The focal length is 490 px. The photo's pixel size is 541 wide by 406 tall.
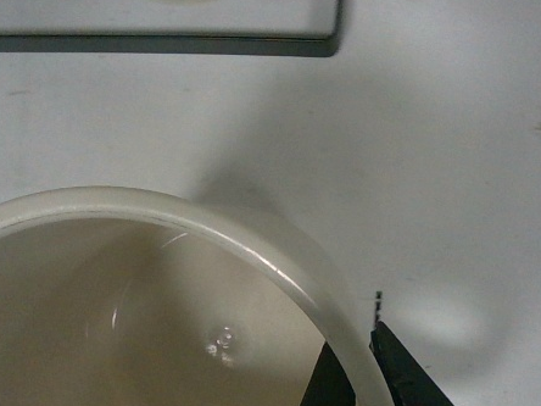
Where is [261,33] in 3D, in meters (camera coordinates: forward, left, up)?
(0.186, 0.003, 0.064)

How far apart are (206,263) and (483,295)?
0.10 meters

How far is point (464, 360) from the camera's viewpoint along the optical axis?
161 millimetres

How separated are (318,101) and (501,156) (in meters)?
0.07

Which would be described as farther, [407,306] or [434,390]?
[407,306]

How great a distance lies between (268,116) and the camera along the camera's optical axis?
18.5 cm

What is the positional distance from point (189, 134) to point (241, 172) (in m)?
0.03

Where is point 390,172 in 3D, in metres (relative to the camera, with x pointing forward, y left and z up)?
(0.174, -0.043, 0.011)

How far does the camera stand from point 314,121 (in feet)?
0.60

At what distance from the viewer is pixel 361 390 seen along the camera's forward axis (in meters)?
0.07

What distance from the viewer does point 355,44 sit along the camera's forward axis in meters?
0.18

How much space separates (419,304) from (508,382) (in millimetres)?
39

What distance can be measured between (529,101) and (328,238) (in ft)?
0.28

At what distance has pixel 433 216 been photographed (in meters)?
0.17

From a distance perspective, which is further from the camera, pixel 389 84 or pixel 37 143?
pixel 37 143

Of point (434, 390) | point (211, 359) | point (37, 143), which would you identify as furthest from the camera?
point (37, 143)

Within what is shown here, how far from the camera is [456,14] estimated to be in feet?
0.57

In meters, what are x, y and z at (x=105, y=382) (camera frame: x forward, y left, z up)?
(0.144, 0.049, -0.053)

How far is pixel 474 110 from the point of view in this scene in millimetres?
170

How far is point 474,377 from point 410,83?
0.349 ft

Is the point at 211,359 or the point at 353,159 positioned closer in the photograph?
the point at 211,359

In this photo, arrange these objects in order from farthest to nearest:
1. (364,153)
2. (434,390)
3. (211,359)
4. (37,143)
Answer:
(37,143), (364,153), (211,359), (434,390)

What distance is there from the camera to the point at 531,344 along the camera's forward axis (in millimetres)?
157
